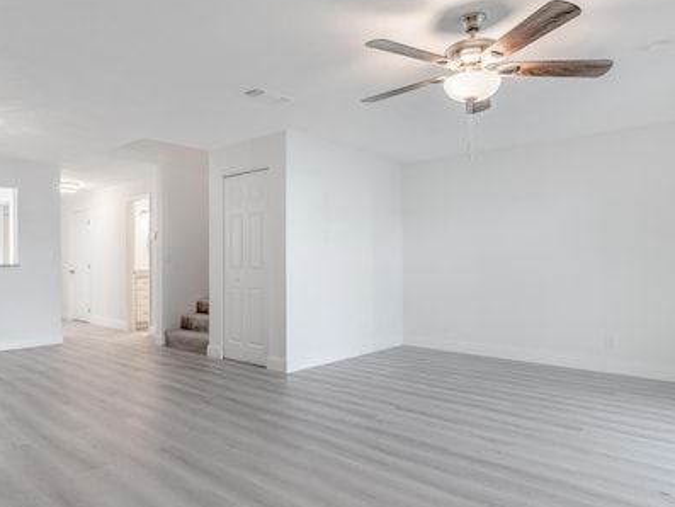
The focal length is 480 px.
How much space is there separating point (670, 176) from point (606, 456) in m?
3.36

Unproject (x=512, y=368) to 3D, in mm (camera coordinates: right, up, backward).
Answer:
(1900, -1268, -5508)

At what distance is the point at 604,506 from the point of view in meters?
2.44

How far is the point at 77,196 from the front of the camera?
927 centimetres

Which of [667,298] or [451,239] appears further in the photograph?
[451,239]

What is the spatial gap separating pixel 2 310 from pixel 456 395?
5.71m

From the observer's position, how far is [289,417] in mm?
3605

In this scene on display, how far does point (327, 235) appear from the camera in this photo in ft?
18.4

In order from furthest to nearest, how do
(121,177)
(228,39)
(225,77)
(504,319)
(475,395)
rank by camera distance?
(121,177)
(504,319)
(475,395)
(225,77)
(228,39)

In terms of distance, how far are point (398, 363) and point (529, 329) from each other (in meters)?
1.63

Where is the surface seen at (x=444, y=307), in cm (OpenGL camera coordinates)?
(139, -71, -655)

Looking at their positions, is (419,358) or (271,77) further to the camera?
(419,358)

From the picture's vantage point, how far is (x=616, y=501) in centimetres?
249

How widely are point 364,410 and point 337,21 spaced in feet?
9.13

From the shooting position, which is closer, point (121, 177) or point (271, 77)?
point (271, 77)

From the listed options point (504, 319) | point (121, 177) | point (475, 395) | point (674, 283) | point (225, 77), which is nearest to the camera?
point (225, 77)

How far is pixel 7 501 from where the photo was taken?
2.22 metres

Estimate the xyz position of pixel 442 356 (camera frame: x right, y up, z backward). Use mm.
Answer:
(1270, -1272, -6085)

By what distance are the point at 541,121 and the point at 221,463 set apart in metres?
4.30

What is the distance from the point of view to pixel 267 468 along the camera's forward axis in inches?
107

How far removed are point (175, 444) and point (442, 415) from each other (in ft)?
6.47

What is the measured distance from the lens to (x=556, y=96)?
13.7 ft

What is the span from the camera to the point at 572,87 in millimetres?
3991
